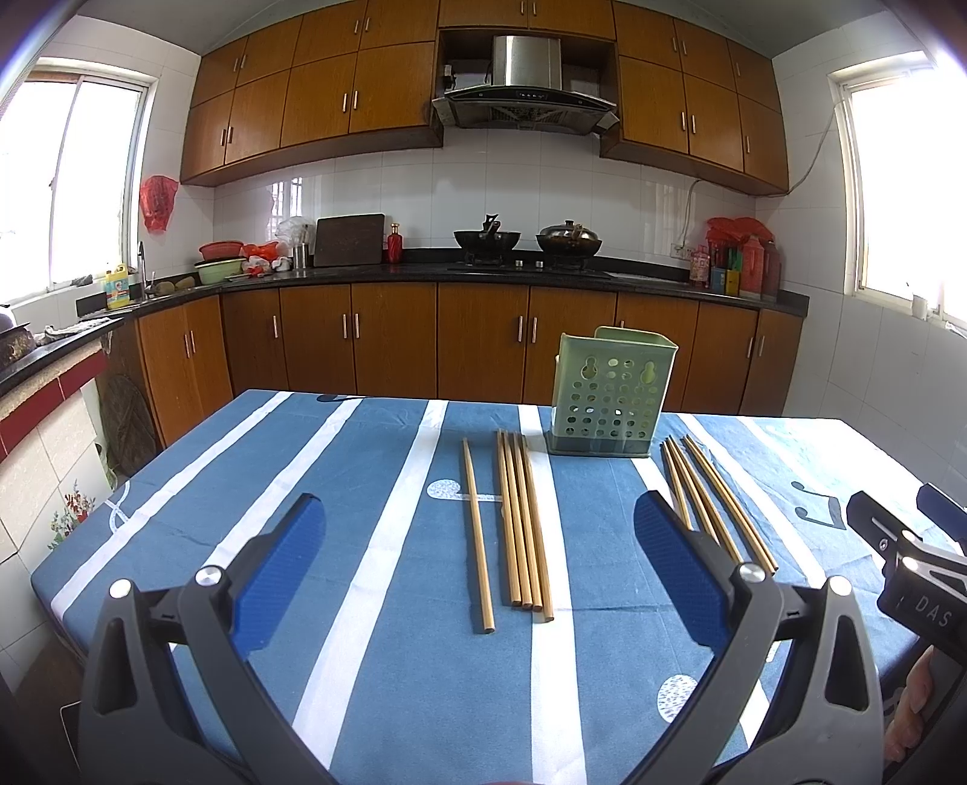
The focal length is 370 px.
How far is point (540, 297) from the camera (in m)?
1.482
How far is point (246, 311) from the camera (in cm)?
152.6
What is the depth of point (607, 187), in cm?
178.3
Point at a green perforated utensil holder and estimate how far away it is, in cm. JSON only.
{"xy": [609, 377], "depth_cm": 38.8}
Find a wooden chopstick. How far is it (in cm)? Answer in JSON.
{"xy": [468, 462], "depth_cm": 40.1}
